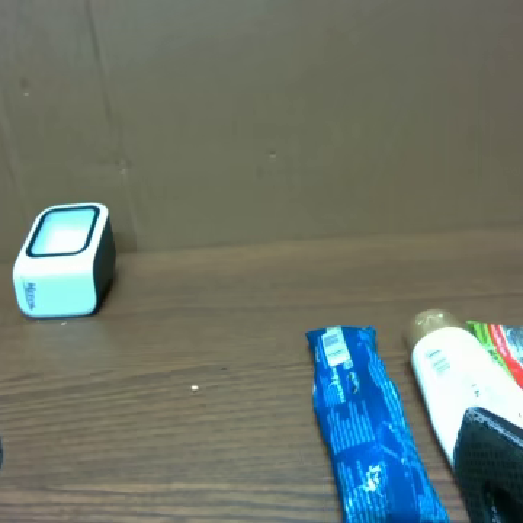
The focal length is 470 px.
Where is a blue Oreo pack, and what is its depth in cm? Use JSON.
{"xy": [382, 481], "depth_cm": 25.2}
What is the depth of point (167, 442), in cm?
33.6
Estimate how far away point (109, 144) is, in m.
0.60
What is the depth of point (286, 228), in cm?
62.8
